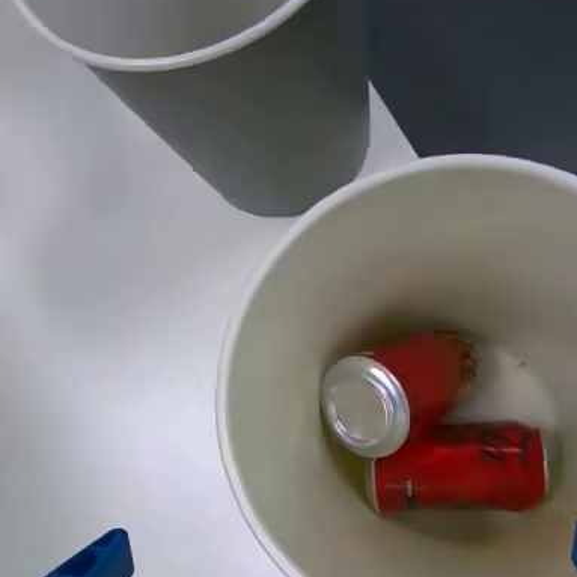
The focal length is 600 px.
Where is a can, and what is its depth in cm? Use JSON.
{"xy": [377, 402], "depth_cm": 35.7}
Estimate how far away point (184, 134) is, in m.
0.393
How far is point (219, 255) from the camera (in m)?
0.546
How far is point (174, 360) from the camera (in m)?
0.530
